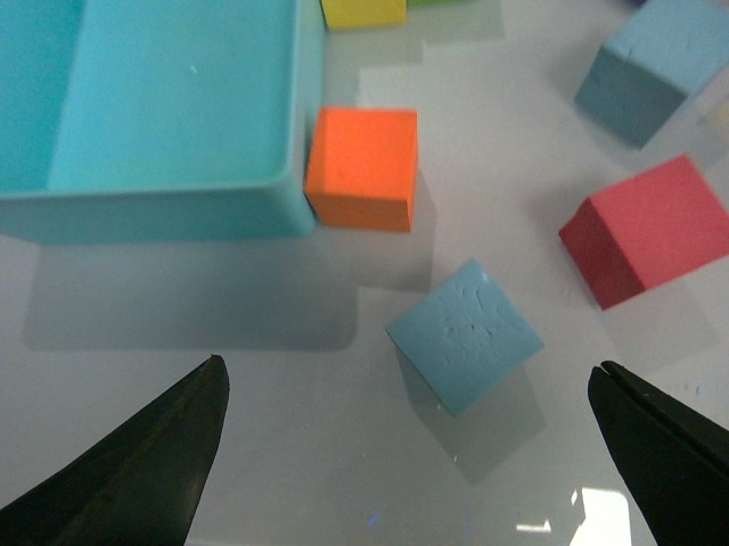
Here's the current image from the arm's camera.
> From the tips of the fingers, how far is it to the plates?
not in this picture
